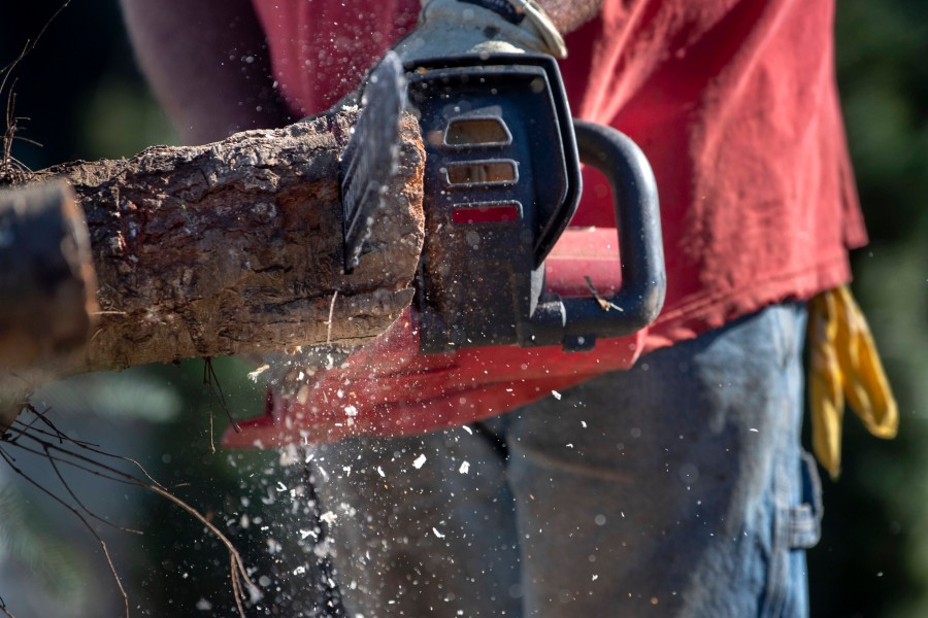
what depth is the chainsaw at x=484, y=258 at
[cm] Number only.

85.1

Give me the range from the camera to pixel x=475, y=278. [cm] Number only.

85.7

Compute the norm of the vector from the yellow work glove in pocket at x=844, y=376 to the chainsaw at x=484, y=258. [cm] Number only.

65.0

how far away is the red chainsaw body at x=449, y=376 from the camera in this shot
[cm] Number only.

111.3

